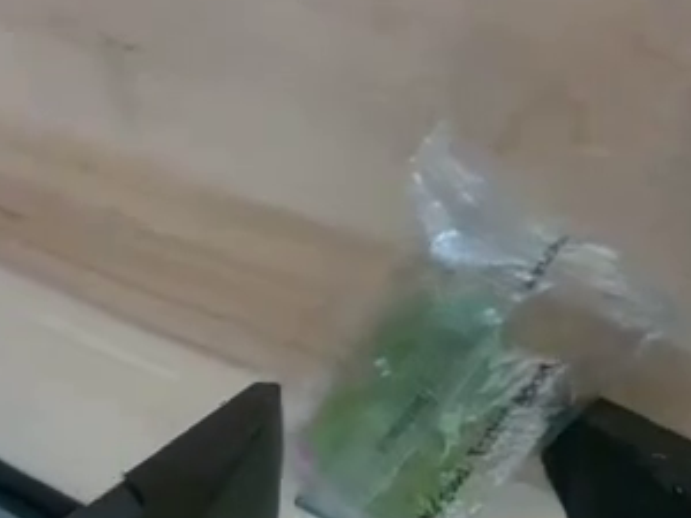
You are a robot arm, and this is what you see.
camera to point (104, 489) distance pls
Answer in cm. Its depth is about 13.3 cm.
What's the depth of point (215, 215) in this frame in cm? Roughly 9.5 cm from the viewpoint.
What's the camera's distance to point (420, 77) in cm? It's 7.4 cm away.
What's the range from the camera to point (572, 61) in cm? Estimated at 6.7 cm.
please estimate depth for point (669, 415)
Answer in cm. Roughly 7.7 cm from the viewpoint.
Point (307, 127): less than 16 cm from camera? Yes
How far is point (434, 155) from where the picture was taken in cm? It's roughly 7.7 cm from the lens.
